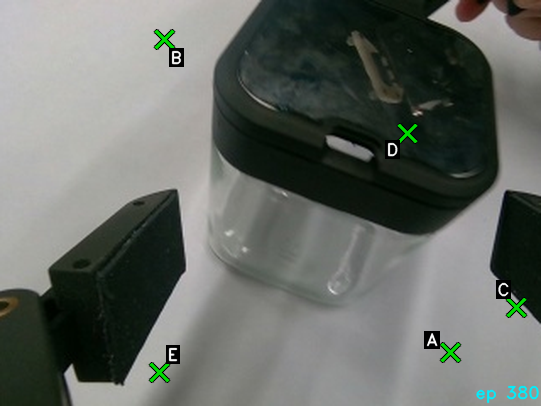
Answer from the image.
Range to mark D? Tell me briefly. Depth: 3.5in.
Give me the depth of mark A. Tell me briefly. Around 5.8in.
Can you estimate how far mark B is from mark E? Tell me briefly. Just about 7.4in.
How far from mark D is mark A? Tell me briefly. The distance is about 4.2in.
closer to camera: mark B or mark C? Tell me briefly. Looks like mark C.
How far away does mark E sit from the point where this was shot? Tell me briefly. 5.0in.
